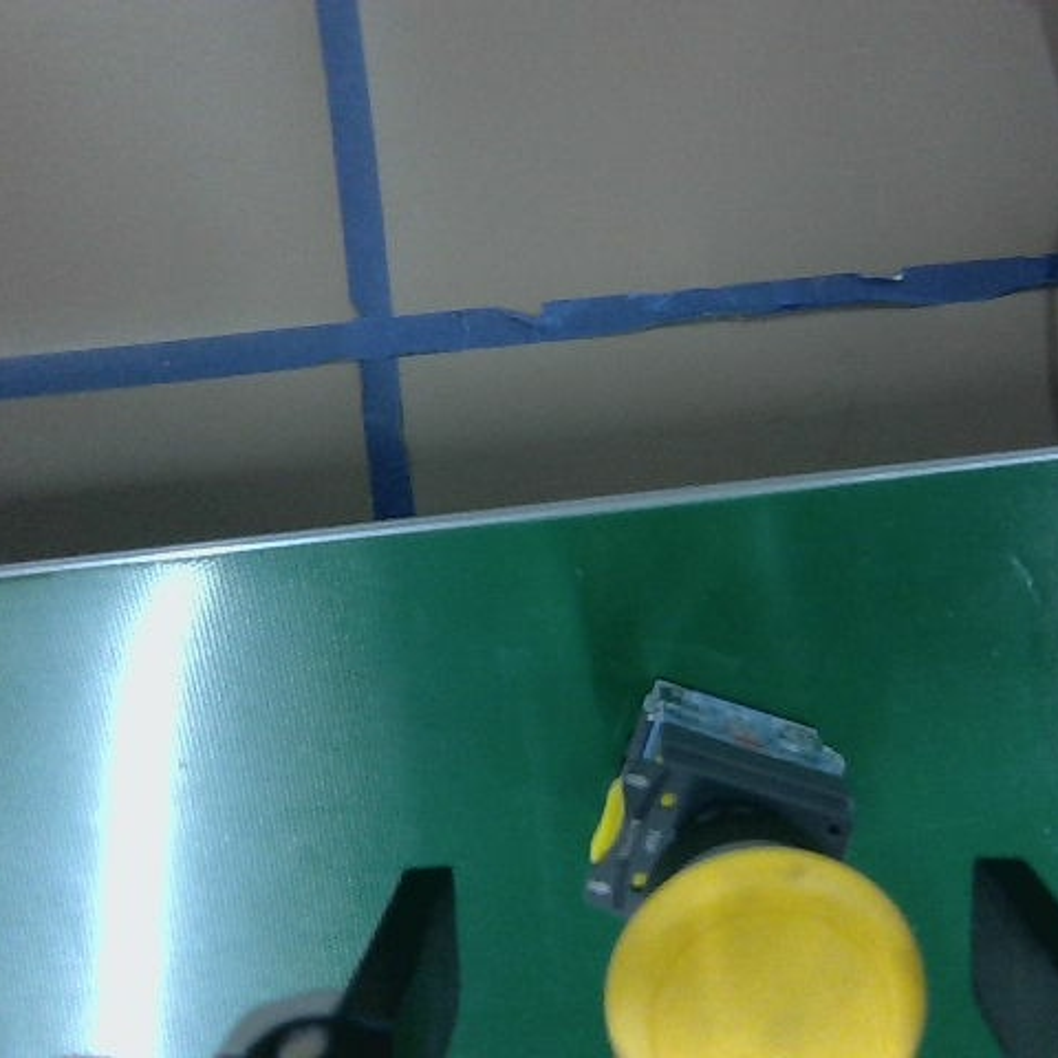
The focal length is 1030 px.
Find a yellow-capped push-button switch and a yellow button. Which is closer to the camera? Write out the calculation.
Yellow-capped push-button switch: pixel (607, 836), depth ≈ 18.7 cm
Yellow button: pixel (768, 953), depth ≈ 15.0 cm
Comparison: 15.0 < 18.7
Answer: yellow button
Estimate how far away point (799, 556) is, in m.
0.191
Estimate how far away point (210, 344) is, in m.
0.252
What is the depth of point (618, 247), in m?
0.253
